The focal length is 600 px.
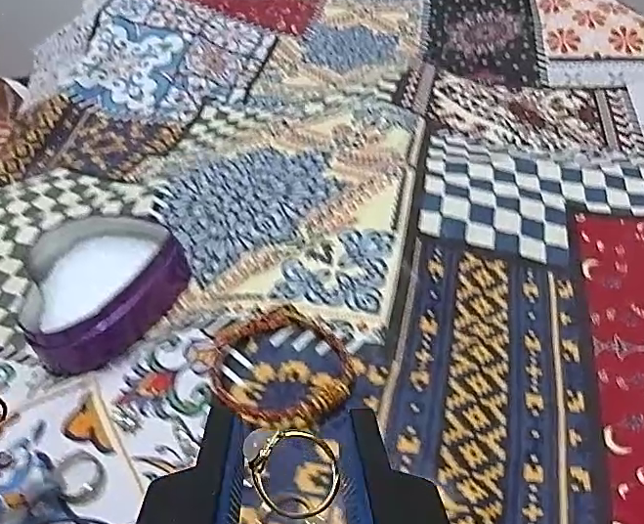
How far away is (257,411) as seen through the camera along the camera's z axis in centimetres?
22.7

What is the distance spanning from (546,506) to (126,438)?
6.42 inches

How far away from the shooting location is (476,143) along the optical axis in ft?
1.378

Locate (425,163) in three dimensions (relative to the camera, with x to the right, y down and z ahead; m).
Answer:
(0.063, -0.059, 0.360)

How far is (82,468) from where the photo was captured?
0.711 ft

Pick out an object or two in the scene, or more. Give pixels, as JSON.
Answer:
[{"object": "gold ring", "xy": [292, 475]}]

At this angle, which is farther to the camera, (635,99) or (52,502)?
(635,99)

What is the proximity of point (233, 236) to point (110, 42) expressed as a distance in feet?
1.270

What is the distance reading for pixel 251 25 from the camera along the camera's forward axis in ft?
2.279

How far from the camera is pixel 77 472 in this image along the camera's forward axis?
0.706 ft

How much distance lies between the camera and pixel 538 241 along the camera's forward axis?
1.018 feet

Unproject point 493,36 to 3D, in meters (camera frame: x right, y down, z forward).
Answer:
(0.207, -0.268, 0.667)

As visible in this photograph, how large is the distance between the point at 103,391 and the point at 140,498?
0.202ft

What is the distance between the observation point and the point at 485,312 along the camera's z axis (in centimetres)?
27.9

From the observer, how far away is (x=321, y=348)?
0.258 metres

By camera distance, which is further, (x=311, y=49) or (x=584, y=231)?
(x=311, y=49)

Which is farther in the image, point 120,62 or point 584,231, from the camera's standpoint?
point 120,62

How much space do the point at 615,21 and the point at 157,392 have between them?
64.8 centimetres
